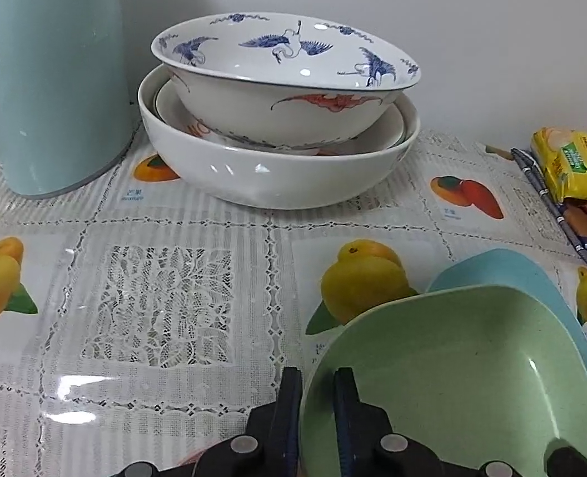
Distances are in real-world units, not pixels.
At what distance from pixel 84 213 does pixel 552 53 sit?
0.524m

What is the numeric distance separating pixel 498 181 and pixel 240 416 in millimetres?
346

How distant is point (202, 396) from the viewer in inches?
5.62

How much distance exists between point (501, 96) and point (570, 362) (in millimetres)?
356

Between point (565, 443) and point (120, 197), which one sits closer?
point (565, 443)

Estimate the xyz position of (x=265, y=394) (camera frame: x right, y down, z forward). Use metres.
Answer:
(-0.014, 0.072, 0.147)

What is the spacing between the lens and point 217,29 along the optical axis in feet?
0.794

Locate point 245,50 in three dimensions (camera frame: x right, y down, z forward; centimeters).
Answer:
(-4.3, -16.6, 26.6)

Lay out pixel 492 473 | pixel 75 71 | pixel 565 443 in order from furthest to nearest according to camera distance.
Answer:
pixel 75 71 > pixel 565 443 > pixel 492 473

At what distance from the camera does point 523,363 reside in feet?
0.465

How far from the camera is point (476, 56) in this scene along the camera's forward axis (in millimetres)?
312

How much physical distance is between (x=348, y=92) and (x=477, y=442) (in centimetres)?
18.1

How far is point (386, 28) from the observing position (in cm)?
29.1

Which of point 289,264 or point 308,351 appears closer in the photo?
point 308,351

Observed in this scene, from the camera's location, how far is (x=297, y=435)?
7.8 centimetres

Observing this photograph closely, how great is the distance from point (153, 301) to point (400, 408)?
137mm

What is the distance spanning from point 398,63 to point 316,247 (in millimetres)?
154

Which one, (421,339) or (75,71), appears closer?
(421,339)

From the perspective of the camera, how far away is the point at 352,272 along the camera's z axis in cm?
19.6

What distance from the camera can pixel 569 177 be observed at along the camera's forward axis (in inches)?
11.35

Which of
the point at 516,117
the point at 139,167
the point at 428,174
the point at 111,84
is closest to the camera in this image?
the point at 111,84

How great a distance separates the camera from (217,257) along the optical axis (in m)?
0.199

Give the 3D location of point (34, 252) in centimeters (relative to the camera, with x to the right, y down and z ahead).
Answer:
(-17.3, 0.1, 18.1)
